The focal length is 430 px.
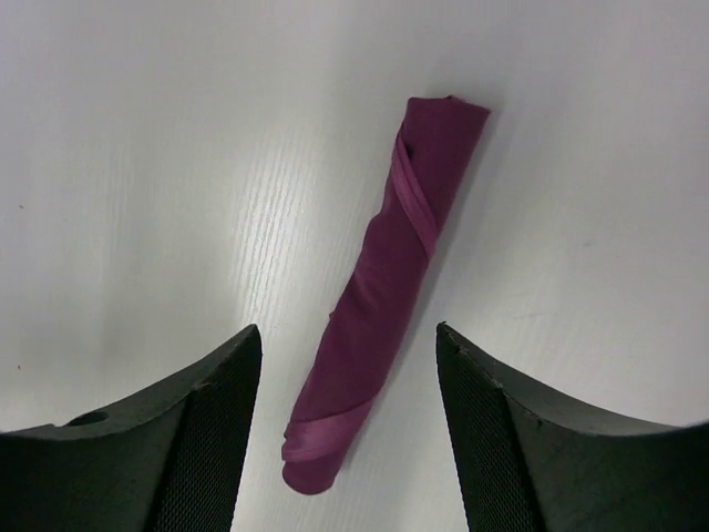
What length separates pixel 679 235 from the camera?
0.235 meters

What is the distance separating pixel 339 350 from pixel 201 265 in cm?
11.6

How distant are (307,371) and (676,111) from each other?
26.5cm

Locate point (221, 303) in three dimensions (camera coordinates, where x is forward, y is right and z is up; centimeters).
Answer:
(30.5, -9.2, -2.5)

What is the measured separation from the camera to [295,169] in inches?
10.60

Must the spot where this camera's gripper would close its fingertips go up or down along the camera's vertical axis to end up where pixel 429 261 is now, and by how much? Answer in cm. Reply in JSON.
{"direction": "up", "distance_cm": 2.4}

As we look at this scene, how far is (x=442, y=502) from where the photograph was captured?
30.9 centimetres

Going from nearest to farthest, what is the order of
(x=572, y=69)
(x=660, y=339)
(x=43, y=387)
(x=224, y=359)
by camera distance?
1. (x=224, y=359)
2. (x=572, y=69)
3. (x=660, y=339)
4. (x=43, y=387)

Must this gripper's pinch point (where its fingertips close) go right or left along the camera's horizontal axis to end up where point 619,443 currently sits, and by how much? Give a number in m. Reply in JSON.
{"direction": "right", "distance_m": 0.031}

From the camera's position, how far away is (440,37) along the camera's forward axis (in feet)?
0.772

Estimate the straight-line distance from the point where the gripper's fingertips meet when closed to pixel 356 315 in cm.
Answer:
10.9

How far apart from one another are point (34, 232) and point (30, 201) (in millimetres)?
23

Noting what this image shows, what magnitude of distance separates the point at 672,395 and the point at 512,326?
0.102 m

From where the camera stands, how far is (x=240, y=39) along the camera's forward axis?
25.7 centimetres

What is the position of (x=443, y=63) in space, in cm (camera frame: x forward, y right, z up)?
(23.8, 5.0, 11.2)

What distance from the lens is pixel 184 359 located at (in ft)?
1.063

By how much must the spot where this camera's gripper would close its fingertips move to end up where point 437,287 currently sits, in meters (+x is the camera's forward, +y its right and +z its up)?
(0.120, 0.054, 0.008)

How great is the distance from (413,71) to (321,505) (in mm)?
313

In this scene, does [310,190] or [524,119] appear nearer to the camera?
[524,119]

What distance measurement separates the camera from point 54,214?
0.316m

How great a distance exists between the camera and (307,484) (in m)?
0.290

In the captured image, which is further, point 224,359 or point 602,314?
point 602,314

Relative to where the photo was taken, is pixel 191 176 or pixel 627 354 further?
pixel 191 176

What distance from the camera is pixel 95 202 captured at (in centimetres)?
30.6

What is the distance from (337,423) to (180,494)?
0.203 metres

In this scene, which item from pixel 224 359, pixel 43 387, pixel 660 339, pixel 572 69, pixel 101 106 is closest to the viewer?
pixel 224 359

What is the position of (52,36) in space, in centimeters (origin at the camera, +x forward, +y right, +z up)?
(28.2, -19.7, 15.2)
